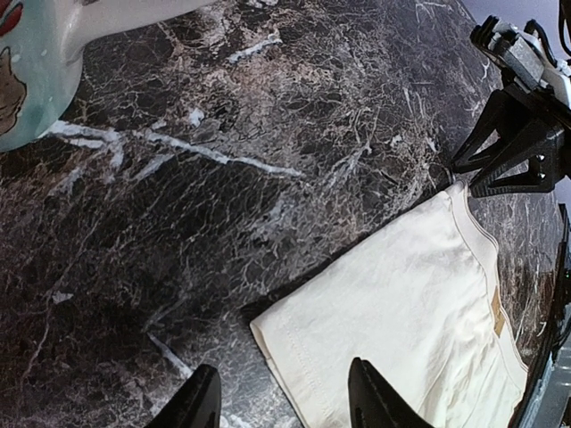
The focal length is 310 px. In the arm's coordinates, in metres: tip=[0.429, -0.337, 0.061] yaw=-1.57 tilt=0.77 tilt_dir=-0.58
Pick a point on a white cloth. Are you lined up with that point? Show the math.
White cloth: at (407, 303)
Spot straight below the gripper: (241, 351)
Gap right in the image ~ 0.111 m
Gap up in the image ~ 0.014 m
Image right, in the arm's axes = (cos(yaw), sin(yaw)) = (cos(-1.57), sin(-1.57)) = (0.001, -1.000)
Image up, in the arm's axes = (-sin(yaw), cos(yaw)) = (1.000, 0.001)
Move = gap right * image right + gap up * image up = 0.111 * (0.001, -1.000) + 0.014 * (1.000, 0.001) = (0.014, -0.111) m
New position = tip + move = (0.429, -0.337) + (0.014, -0.111) = (0.443, -0.448) m
Distance to move = sqrt(0.014**2 + (-0.111)**2) = 0.112 m
Lined up (within 0.02 m)? 0.112 >= 0.02, so no
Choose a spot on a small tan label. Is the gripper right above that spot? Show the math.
Small tan label: at (496, 305)
Spot straight below the gripper: (241, 351)
Gap right in the image ~ 0.249 m
Gap up in the image ~ -0.006 m (measured parallel to the ground, though from here the point appears above the landing spot)
Image right, in the arm's axes = (cos(yaw), sin(yaw)) = (cos(-1.57), sin(-1.57)) = (0.001, -1.000)
Image up, in the arm's axes = (-sin(yaw), cos(yaw)) = (1.000, 0.001)
Move = gap right * image right + gap up * image up = 0.249 * (0.001, -1.000) + (-0.006) * (1.000, 0.001) = (-0.006, -0.249) m
New position = tip + move = (0.429, -0.337) + (-0.006, -0.249) = (0.423, -0.586) m
Distance to move = sqrt((-0.006)**2 + (-0.249)**2) = 0.249 m
Lined up (within 0.02 m)? 0.249 >= 0.02, so no
